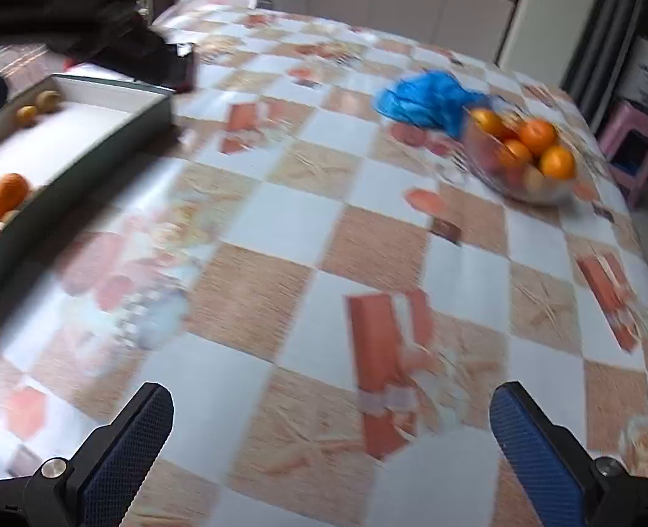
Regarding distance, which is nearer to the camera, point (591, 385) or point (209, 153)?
point (591, 385)

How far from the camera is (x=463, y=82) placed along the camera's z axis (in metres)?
0.486

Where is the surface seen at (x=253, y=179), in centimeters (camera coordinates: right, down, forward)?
(-5.3, -6.3, 27.7)

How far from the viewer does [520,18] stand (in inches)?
44.14

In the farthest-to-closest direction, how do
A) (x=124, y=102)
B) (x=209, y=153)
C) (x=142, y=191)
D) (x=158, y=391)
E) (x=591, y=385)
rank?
(x=124, y=102)
(x=209, y=153)
(x=142, y=191)
(x=591, y=385)
(x=158, y=391)

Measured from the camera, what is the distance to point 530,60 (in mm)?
1213

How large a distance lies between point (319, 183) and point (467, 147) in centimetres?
14.0

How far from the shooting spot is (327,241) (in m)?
0.244

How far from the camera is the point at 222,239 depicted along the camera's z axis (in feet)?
0.774

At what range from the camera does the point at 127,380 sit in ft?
0.551

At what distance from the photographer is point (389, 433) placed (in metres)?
0.169

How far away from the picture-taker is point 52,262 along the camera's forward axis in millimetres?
206

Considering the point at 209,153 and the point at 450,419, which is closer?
the point at 450,419

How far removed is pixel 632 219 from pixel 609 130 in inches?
55.12

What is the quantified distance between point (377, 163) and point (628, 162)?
1.729 metres

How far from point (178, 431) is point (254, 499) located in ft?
0.156

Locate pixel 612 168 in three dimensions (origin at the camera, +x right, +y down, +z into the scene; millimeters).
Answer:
(1298, -447, 1311)

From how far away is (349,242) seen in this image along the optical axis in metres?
0.246

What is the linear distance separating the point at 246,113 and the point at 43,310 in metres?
0.252

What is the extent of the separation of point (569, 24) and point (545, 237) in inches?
55.30

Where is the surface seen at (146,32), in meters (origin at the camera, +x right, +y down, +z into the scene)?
(-0.056, -0.073, 0.094)

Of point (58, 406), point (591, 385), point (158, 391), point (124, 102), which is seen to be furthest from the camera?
point (124, 102)

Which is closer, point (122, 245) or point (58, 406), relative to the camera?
point (58, 406)
